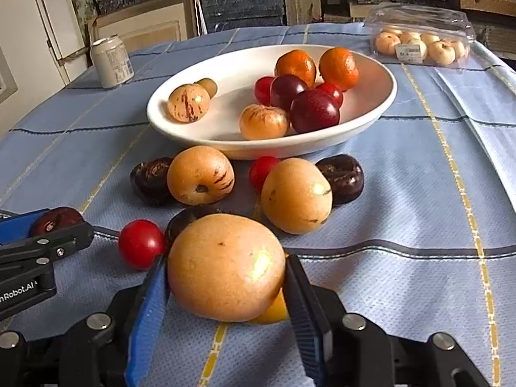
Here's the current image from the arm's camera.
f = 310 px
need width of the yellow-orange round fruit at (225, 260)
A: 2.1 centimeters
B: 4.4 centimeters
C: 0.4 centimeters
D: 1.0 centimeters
B
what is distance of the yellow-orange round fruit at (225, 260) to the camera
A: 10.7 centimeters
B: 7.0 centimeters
A
